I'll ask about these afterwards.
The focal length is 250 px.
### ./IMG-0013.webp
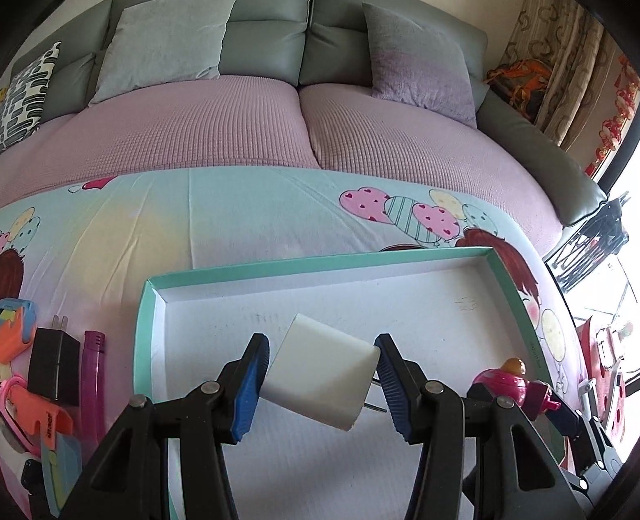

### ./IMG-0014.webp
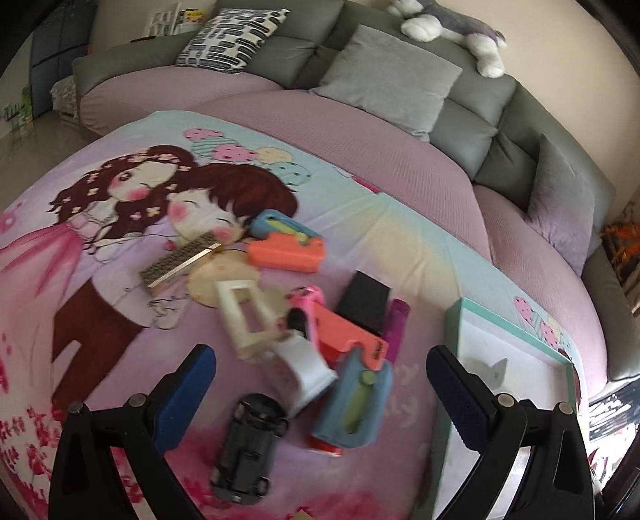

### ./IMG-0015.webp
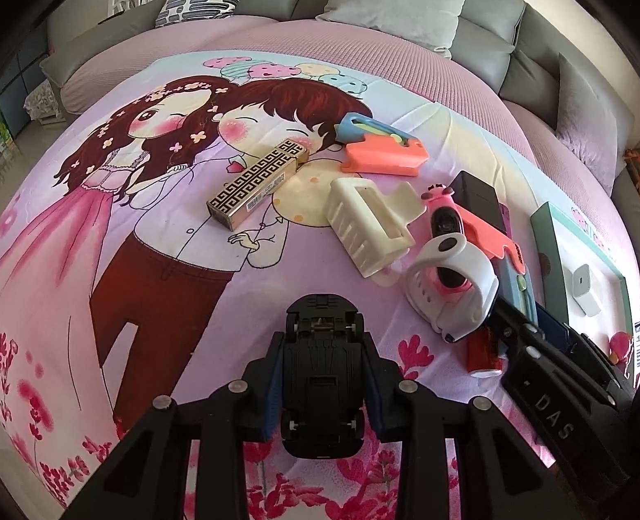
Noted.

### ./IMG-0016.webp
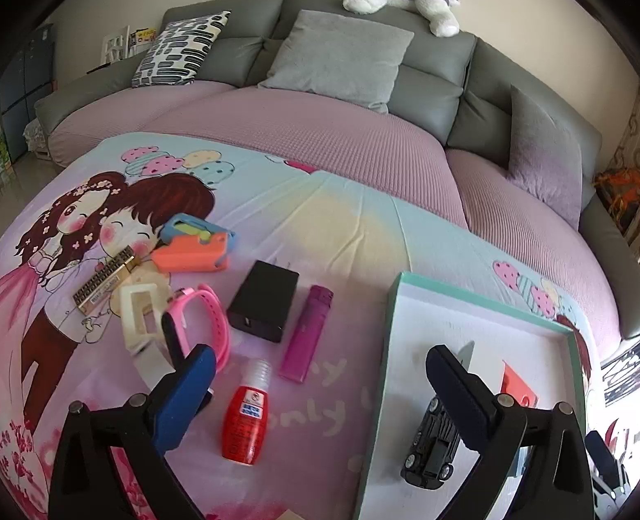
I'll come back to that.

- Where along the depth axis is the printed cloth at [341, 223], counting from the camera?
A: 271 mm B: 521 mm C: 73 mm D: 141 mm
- A
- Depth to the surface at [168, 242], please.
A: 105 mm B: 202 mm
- B
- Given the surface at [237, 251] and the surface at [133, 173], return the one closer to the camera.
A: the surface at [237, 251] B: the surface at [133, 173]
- A
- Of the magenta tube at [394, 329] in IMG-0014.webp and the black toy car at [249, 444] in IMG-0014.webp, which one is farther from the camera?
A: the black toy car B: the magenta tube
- B
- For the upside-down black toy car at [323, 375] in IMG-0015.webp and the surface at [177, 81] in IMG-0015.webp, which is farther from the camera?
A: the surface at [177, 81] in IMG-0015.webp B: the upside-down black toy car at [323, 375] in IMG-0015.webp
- A
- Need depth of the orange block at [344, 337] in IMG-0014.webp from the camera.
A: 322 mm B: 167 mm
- B
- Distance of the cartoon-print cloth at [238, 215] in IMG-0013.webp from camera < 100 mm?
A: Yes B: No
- B
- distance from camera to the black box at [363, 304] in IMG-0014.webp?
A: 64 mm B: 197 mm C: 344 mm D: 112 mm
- B
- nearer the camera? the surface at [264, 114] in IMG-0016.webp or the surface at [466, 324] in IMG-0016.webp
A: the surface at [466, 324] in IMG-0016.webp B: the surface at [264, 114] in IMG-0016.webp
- A
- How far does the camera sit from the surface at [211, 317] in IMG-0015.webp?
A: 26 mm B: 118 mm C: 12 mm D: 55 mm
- B
